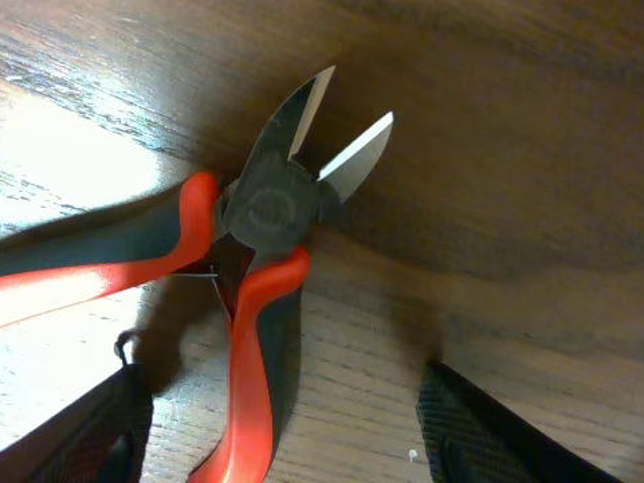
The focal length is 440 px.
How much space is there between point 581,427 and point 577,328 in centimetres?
3.1

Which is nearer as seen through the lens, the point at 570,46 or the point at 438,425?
the point at 570,46

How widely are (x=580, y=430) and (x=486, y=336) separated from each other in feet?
0.13

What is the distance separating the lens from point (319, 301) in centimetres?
8.8

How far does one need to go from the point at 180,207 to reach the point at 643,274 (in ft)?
0.28

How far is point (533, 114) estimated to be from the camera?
0.239ft

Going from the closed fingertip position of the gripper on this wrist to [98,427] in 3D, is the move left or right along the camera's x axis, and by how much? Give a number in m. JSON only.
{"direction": "left", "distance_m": 0.027}

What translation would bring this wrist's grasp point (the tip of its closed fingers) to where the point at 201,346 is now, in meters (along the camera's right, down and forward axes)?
(-0.017, -0.012, -0.003)

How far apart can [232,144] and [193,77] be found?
1.2cm

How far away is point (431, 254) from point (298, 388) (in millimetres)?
43

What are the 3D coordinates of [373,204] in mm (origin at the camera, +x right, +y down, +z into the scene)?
(9, -7, 79)

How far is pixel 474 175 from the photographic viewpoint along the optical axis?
0.08 meters

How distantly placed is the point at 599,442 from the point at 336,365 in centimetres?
6.8

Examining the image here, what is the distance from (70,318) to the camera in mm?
87

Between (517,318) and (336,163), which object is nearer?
(336,163)

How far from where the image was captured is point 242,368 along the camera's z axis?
8.1 centimetres

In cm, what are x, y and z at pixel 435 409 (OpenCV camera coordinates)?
(2.2, 3.4, 8.9)

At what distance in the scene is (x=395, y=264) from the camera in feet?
0.28

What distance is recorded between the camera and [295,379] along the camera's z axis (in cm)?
9.7

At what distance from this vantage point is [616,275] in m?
0.09

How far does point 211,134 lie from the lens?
0.07 metres

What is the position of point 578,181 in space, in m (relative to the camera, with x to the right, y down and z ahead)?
(0.044, -0.010, 0.079)

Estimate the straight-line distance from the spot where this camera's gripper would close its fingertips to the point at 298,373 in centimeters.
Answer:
0.7
